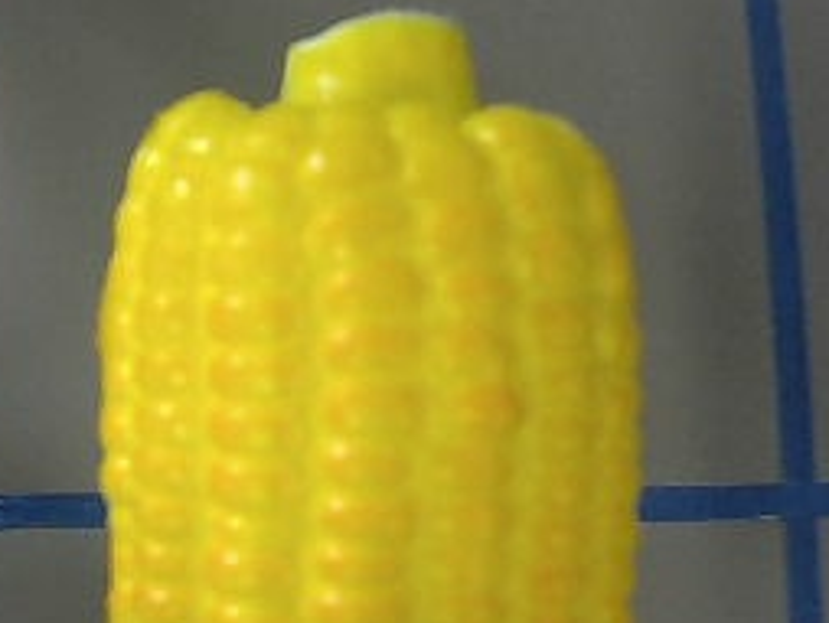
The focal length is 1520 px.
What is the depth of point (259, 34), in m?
0.44
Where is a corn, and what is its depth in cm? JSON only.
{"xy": [373, 304], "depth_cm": 11.9}
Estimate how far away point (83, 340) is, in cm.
43.4
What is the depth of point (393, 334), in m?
0.12
